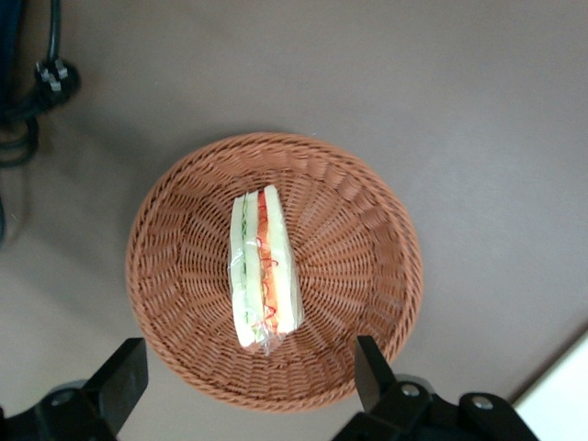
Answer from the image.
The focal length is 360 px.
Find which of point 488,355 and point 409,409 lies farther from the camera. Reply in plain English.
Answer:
Point 488,355 is farther.
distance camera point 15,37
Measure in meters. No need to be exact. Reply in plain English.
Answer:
Depth: 0.35m.
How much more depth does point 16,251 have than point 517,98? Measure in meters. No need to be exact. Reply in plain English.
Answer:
Point 16,251 sits 0.06m further back.
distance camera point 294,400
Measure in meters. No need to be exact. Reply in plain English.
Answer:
0.38m from the camera.
